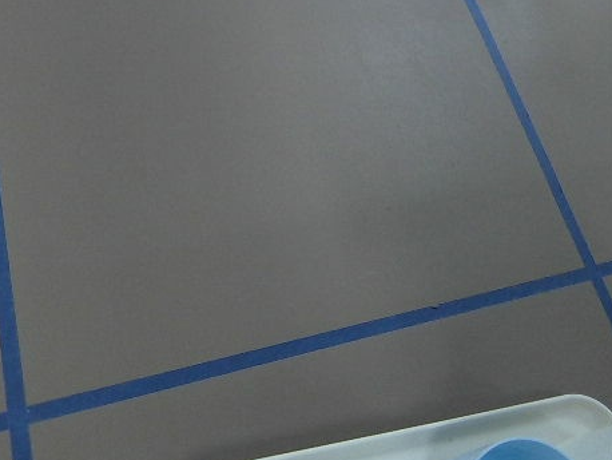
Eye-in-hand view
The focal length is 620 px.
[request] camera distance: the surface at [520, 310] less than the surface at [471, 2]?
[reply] Yes
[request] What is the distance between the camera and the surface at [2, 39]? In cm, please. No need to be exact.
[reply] Around 43 cm
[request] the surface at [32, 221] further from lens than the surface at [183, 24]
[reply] No
